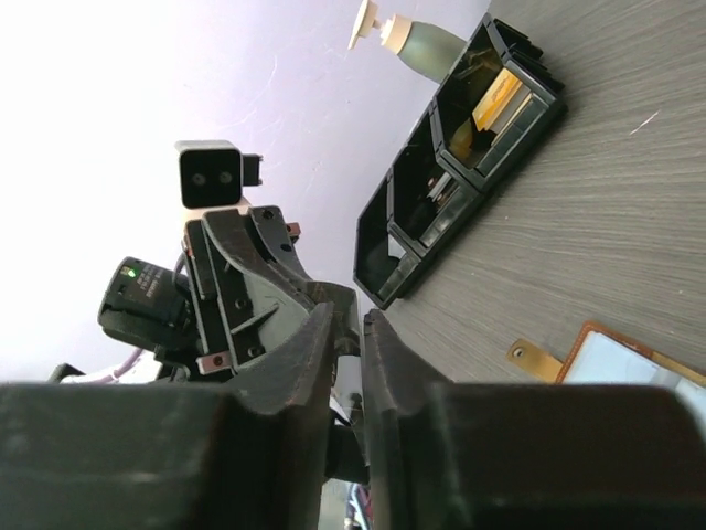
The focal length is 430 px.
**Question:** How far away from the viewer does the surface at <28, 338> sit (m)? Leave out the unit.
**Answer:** 0.710

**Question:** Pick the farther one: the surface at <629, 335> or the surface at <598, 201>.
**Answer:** surface at <598, 201>

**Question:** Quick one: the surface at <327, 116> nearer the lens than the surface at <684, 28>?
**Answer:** nope

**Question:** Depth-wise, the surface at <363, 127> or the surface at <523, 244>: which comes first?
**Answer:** surface at <523, 244>

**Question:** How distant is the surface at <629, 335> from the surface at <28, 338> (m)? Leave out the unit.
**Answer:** 0.845

